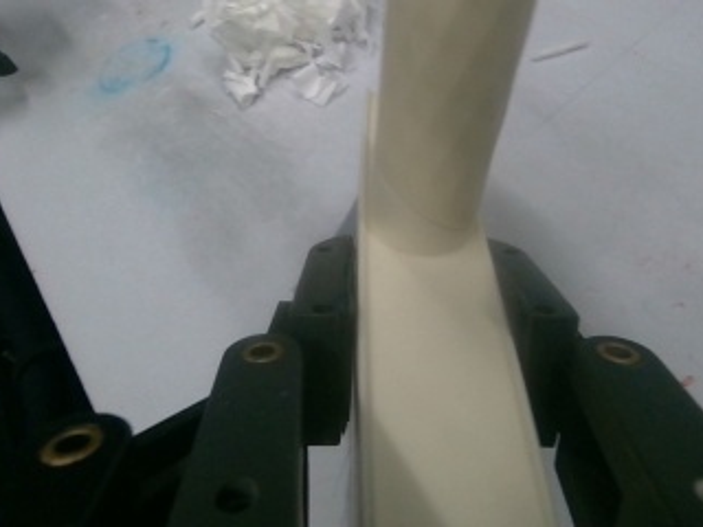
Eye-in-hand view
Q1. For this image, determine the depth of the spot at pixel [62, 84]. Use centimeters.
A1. About 30.8 centimeters.

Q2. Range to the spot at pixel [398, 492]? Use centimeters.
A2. About 6.5 centimeters.

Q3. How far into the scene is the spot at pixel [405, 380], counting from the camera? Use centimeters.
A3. About 7.7 centimeters.

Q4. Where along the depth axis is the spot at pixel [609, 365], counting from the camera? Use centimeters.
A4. About 6.6 centimeters.

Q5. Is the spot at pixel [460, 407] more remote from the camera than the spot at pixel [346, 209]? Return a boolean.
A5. False

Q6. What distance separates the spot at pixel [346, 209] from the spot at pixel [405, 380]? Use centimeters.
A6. About 13.6 centimeters.

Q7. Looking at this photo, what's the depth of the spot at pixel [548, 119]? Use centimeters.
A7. About 20.1 centimeters.

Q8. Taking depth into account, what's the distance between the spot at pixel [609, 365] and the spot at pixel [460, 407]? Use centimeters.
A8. About 2.2 centimeters.

